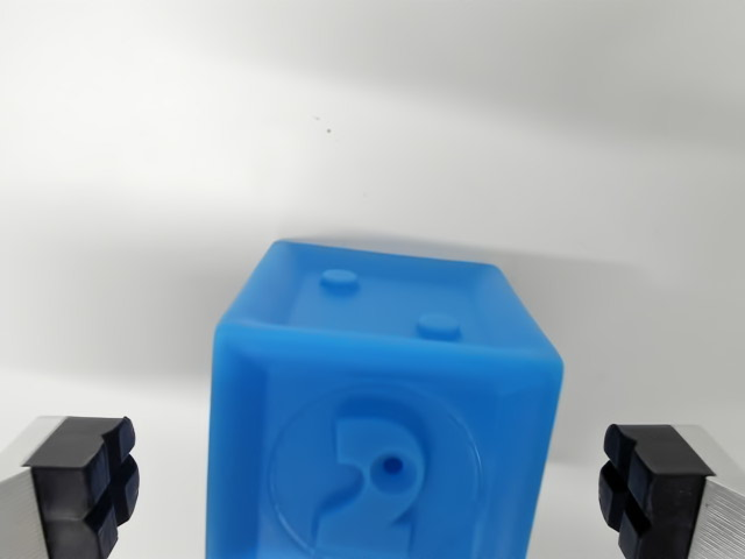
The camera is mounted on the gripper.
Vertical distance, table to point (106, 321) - 0.0 centimetres.
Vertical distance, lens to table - 13.4 centimetres.
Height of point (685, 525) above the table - 5.1 centimetres.
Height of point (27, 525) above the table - 5.5 centimetres.
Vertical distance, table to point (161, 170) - 0.0 centimetres.
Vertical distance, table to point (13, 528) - 5.8 centimetres.
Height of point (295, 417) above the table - 5.0 centimetres.
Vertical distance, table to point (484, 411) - 5.1 centimetres.
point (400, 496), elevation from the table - 5.1 centimetres.
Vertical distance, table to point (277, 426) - 5.0 centimetres.
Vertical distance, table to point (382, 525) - 5.1 centimetres.
